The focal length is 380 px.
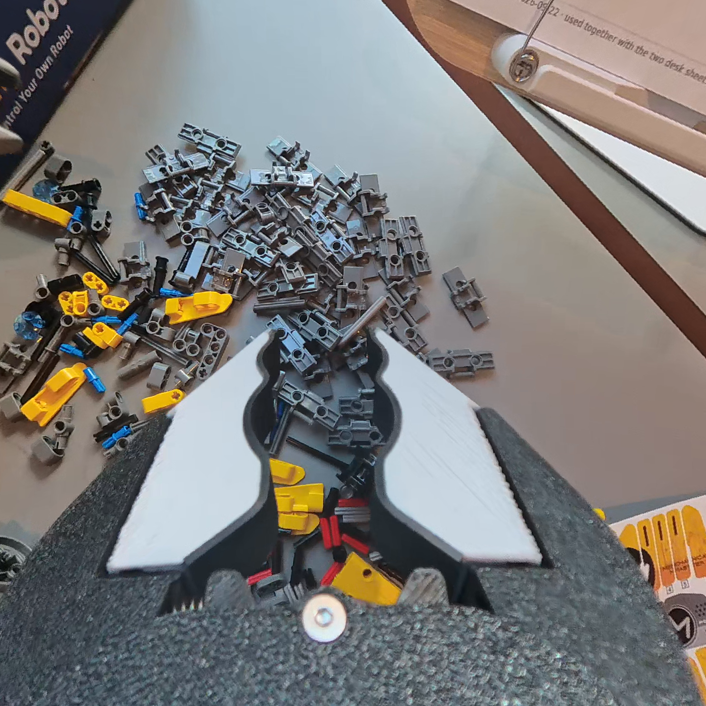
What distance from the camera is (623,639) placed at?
0.177ft

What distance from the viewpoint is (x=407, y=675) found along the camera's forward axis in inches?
1.76

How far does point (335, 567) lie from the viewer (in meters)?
0.199

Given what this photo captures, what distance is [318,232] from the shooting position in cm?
22.9

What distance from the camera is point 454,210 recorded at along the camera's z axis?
255 millimetres

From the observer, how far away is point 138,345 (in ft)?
0.704

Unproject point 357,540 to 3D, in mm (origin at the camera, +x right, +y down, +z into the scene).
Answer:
(1, 104, 204)

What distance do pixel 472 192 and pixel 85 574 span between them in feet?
0.888

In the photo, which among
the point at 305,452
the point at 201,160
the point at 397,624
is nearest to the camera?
the point at 397,624

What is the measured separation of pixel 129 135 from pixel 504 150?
240 mm

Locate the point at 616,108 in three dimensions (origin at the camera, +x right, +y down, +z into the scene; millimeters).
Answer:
(114, -105, 184)

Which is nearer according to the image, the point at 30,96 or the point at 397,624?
the point at 397,624

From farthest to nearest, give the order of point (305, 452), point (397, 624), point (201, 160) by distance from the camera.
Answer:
point (201, 160), point (305, 452), point (397, 624)

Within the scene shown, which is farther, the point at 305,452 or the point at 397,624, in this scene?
the point at 305,452

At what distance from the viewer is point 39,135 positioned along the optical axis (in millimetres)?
233

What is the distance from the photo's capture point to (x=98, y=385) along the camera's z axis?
202 millimetres

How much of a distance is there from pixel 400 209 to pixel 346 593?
226 millimetres

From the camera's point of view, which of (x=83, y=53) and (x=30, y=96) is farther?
(x=83, y=53)

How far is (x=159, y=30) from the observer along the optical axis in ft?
0.842

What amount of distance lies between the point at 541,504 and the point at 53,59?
328 millimetres

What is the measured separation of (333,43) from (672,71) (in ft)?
0.638

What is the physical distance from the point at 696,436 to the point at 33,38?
1.444ft

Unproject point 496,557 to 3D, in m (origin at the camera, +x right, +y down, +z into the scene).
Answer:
(0.023, 0.034, 0.063)
